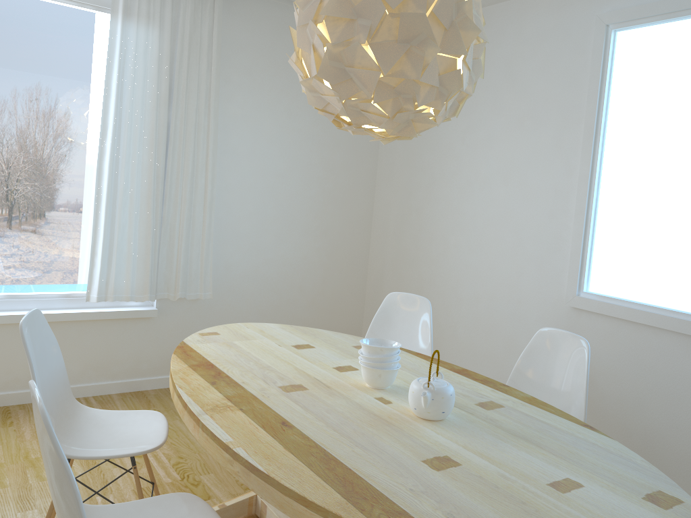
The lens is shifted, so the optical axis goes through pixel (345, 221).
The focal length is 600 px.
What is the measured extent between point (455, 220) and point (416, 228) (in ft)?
1.30

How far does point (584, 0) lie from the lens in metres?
3.32

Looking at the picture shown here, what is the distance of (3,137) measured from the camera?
3.43 m

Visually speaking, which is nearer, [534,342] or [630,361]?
[534,342]

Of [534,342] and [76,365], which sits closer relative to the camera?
[534,342]

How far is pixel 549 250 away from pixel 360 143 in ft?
6.01

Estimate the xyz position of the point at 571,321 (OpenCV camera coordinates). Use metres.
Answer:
(1.24, 0.55, 3.29)

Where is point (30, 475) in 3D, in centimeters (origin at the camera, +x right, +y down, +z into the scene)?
(-143, 116, 272)

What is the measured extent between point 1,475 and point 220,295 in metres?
1.74

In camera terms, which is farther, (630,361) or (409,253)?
(409,253)

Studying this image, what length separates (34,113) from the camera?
11.5 ft

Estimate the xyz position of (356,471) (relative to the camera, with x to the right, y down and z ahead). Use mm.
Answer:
(28, 618, 1478)

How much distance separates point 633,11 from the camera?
119 inches

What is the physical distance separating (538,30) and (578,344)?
6.48 ft

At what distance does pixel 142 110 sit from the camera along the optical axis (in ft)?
12.1

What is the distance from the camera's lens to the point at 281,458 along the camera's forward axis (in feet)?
4.96

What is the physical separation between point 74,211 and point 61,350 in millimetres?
846

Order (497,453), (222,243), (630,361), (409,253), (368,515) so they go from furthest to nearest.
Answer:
(409,253), (222,243), (630,361), (497,453), (368,515)

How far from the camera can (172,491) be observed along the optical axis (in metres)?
2.69

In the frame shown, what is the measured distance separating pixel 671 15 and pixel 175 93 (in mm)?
2802

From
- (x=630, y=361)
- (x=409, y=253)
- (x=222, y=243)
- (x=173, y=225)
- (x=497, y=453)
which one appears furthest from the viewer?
(x=409, y=253)

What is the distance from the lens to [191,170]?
388 centimetres

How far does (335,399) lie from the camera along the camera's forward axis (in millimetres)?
1971
